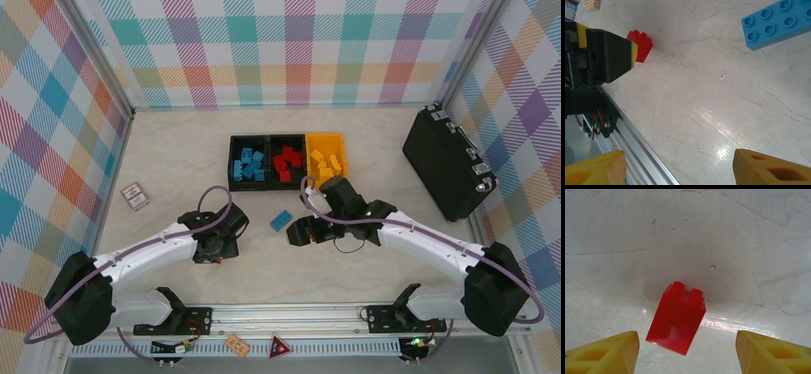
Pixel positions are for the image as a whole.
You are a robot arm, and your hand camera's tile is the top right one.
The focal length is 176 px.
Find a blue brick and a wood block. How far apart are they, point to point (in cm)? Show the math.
Blue brick: pixel (781, 16), depth ≈ 15.7 cm
Wood block: pixel (592, 3), depth ≈ 41.9 cm
Gap in the image plane ≈ 33.1 cm
Depth gap = 41.9 − 15.7 = 26.2 cm
Total distance = √(gap in the image plane² + depth gap²) = √(33.1² + 26.2²) = 42.2 cm
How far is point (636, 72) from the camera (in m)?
0.33
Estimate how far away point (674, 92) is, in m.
0.27
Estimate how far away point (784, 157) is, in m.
0.17
